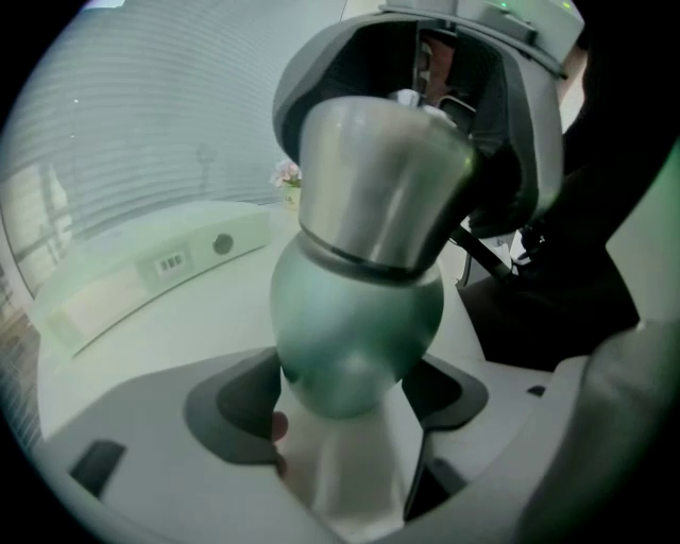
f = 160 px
The spot at (243, 277) is further than the travel cup seen at (356, 318) by how much?
=> I'd say 12 cm.
depth from camera for the spot at (217, 303)
=> 14 cm, roughly.
How far does the camera sit from the spot at (201, 239)?
=> 15 cm, roughly.
How far is the spot at (336, 368) from where the picture was taken?
=> It's about 7 cm away.
Tell me the distance between the spot at (363, 391) and the travel cup seen at (356, 318).
=> It comes to 5 cm.
The spot at (203, 303) is less than 30 cm from camera, true?
=> yes
From the camera, how far is the spot at (300, 412)?
=> That's 8 cm.
